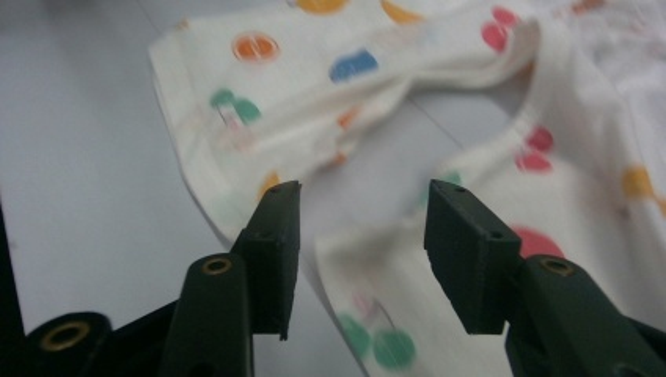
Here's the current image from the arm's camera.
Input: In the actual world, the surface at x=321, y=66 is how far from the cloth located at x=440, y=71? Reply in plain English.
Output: I'd say 0.068 meters.
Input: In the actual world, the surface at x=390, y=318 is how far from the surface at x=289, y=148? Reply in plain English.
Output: I'd say 0.092 meters.
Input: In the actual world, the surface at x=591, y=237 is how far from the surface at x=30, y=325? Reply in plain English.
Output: I'd say 0.234 meters.
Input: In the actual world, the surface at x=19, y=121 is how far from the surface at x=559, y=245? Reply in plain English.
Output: I'd say 0.282 meters.
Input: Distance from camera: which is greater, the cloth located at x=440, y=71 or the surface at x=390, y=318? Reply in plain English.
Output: The more distant is the cloth located at x=440, y=71.
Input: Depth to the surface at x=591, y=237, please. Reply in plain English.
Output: The camera is 0.143 meters from the surface at x=591, y=237.
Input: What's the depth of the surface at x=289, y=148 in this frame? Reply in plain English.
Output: The surface at x=289, y=148 sits about 0.172 meters away.
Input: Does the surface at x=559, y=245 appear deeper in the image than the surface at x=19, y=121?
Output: no
